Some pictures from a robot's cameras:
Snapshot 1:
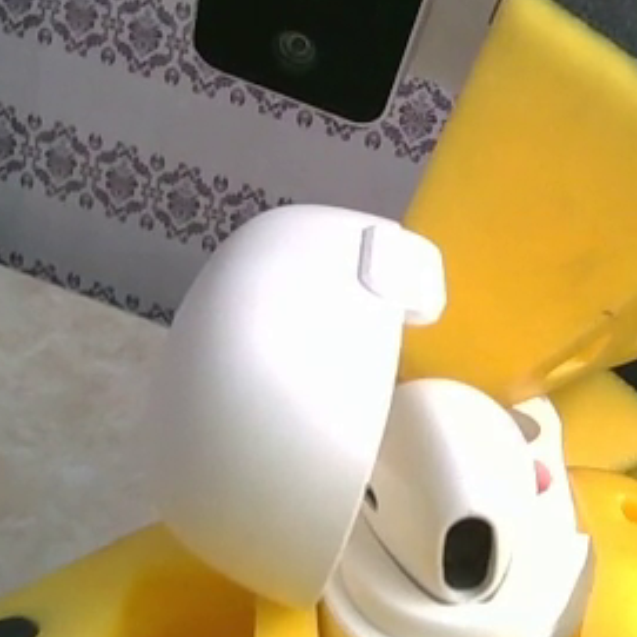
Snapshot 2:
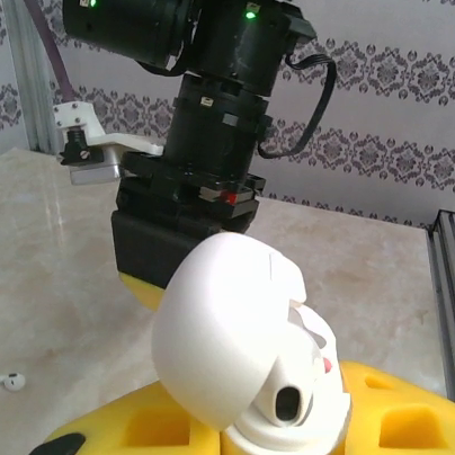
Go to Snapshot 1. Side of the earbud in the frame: right.
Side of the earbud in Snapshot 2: left.
